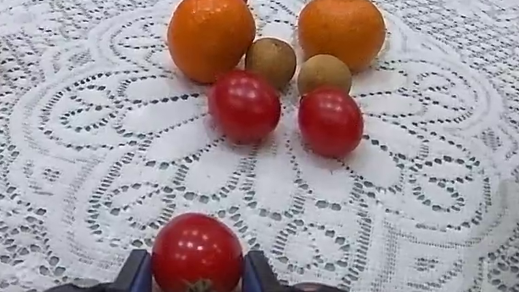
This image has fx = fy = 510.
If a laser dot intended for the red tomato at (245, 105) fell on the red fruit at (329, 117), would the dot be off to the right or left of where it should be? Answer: Right.
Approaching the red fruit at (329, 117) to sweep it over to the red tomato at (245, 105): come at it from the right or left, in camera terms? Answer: Right.
